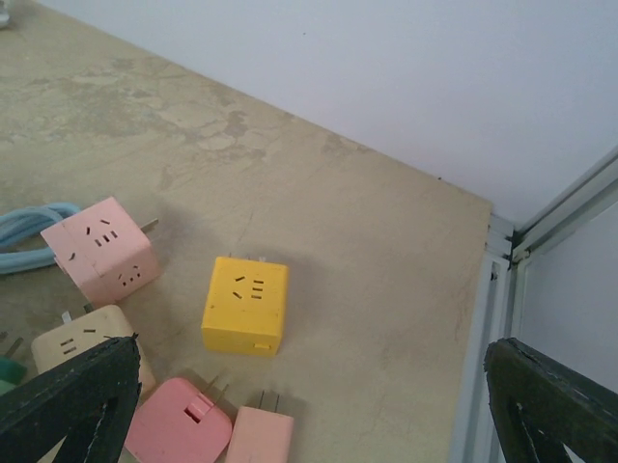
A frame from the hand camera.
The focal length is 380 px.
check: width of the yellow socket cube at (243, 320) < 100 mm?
Yes.
